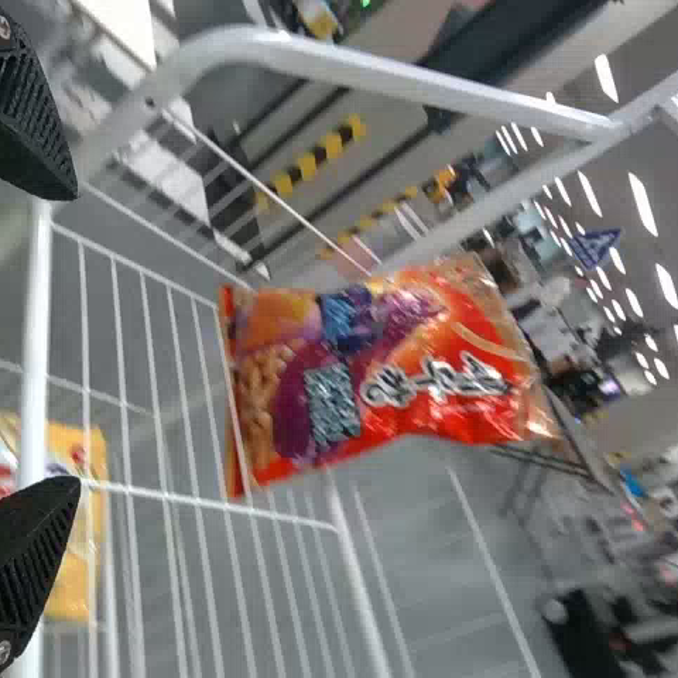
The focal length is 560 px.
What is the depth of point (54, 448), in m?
0.515
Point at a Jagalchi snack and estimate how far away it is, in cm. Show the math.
Location: (420, 349)
Endpoints: (233, 391), (523, 337)
Size in the image = √((523 - 233)² + (391 - 337)²) = 295 px
Real size ≈ 20.5 cm
Distance = focal length · real size / size in the image = 560 · 20.5 / 295 = 38.9 cm
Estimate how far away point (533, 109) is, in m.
0.369
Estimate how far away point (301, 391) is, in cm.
37.0
